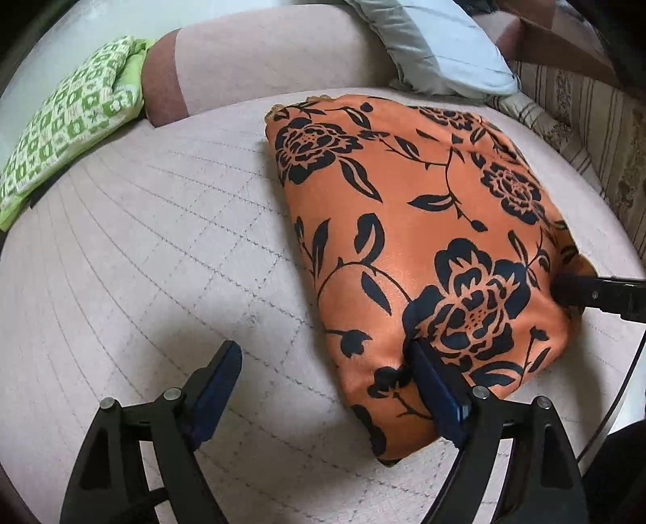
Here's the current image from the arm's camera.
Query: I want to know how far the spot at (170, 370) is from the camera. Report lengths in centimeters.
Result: The depth is 12 cm.
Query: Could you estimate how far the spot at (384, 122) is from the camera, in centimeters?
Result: Its depth is about 18 cm.
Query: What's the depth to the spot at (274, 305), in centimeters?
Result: It's 14 cm away.
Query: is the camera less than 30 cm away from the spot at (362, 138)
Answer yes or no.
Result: Yes.
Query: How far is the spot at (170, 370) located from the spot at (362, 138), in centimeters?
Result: Somewhere around 20 cm.
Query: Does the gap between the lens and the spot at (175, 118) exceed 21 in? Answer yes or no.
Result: No.
